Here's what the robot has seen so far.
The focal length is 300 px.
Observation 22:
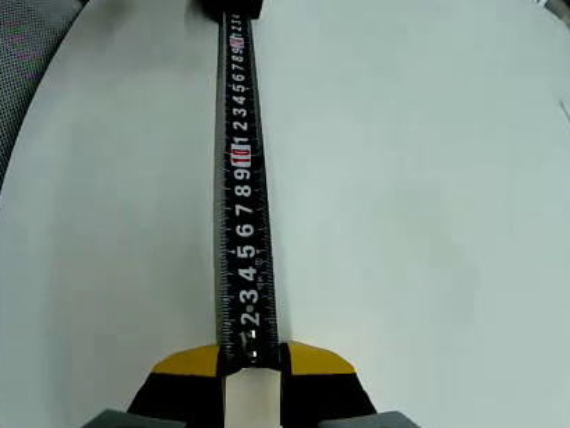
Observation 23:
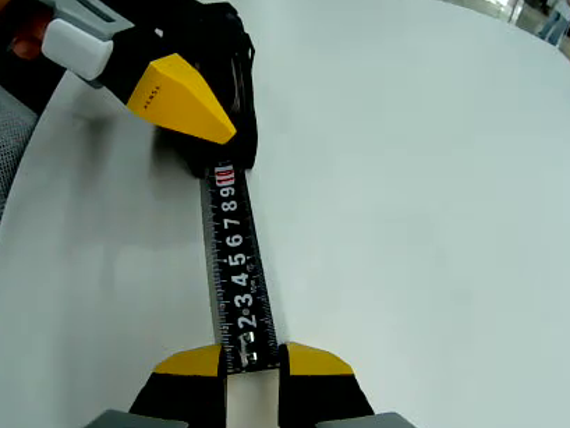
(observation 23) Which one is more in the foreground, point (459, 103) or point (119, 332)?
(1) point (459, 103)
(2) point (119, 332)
2
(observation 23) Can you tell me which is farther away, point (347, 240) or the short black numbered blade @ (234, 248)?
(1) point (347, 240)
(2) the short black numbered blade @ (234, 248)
1
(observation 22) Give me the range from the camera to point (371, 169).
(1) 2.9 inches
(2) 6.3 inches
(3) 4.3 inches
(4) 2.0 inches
2
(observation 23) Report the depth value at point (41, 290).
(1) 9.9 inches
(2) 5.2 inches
2
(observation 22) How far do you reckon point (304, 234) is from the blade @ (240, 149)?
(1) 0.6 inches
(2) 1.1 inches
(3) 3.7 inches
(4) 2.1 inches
4
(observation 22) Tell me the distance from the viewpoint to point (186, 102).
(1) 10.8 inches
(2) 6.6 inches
2
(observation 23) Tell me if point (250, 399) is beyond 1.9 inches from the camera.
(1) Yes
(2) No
1
